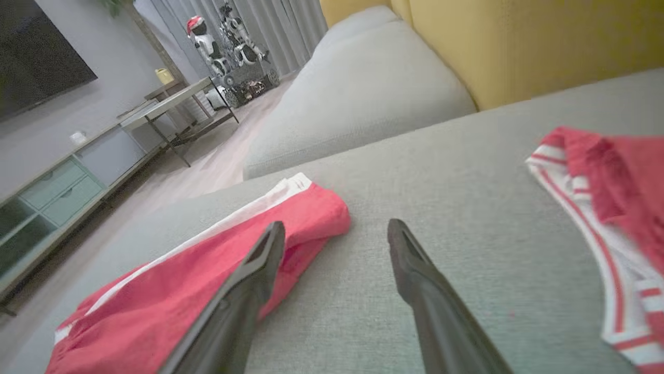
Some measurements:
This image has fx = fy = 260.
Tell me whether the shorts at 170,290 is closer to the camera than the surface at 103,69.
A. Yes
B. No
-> A
